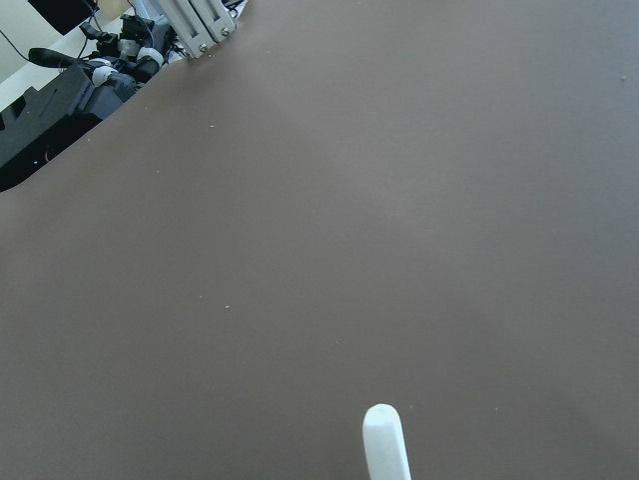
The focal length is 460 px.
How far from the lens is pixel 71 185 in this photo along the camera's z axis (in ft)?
1.721

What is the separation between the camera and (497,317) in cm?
27.3

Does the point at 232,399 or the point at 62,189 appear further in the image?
the point at 62,189

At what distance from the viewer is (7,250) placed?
0.504 m

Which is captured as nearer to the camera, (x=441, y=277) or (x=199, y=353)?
(x=441, y=277)

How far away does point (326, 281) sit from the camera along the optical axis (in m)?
0.330

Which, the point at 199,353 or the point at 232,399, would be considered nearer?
the point at 232,399

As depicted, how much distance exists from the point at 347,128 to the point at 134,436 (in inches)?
11.51

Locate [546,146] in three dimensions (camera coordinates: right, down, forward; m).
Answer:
(0.157, -0.064, 0.321)

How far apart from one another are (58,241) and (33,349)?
0.391 ft

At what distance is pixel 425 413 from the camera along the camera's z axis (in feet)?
0.855

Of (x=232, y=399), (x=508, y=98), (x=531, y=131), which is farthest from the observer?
(x=508, y=98)

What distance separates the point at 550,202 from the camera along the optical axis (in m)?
0.298

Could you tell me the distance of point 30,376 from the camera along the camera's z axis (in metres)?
0.391

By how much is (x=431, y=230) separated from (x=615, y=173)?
0.389 ft

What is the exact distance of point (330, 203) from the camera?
367mm

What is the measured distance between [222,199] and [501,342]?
0.263 m

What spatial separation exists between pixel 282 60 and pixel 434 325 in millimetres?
343

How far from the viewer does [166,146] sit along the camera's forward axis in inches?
19.46

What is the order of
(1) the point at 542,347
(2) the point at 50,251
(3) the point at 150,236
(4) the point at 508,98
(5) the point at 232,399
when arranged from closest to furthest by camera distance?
(1) the point at 542,347 < (5) the point at 232,399 < (4) the point at 508,98 < (3) the point at 150,236 < (2) the point at 50,251

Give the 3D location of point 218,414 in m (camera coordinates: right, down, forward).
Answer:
(-0.068, 0.117, 0.308)

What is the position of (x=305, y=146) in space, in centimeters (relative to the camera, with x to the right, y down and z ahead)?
(-1.4, -8.2, 41.3)

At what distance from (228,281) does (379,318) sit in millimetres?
130
